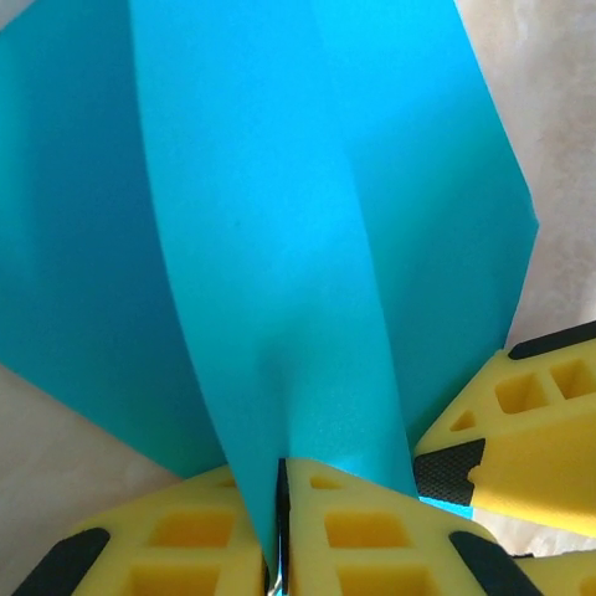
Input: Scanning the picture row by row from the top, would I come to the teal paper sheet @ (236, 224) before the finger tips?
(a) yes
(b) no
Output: a
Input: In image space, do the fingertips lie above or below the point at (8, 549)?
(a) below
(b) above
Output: b
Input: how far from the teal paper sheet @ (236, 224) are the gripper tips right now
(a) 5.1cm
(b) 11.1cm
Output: a
